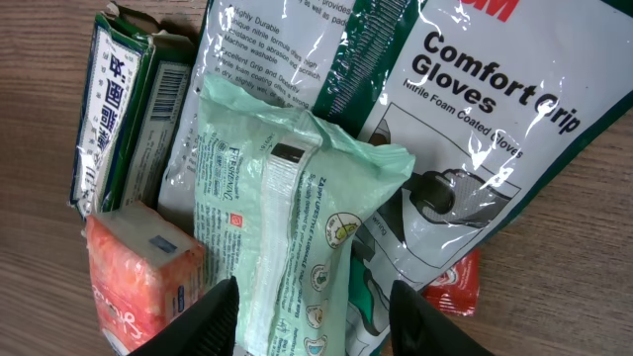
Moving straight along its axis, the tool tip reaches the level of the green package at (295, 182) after 1.8 cm.
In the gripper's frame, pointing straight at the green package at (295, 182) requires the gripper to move up.
